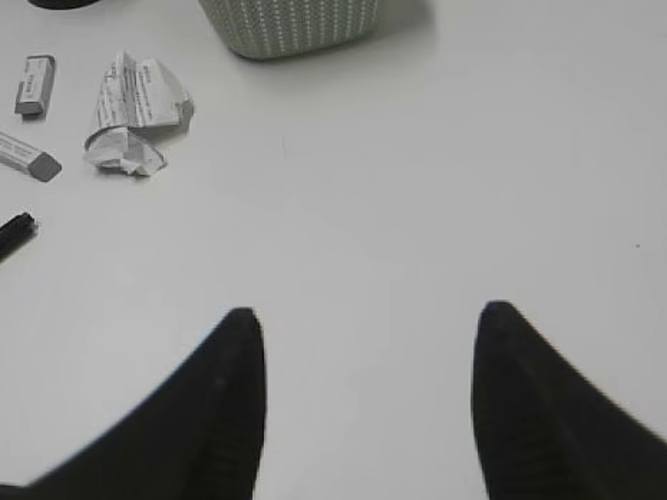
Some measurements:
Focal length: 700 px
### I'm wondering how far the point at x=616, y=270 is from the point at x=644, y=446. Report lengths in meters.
Roughly 0.334 meters.

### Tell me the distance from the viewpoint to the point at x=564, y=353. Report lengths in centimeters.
About 36.2 centimeters from the camera.

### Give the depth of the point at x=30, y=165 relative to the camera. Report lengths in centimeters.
Maybe 44.8 centimeters.

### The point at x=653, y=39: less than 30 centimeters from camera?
No.

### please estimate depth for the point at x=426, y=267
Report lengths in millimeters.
The depth is 396 millimeters.

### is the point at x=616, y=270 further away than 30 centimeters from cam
Yes.

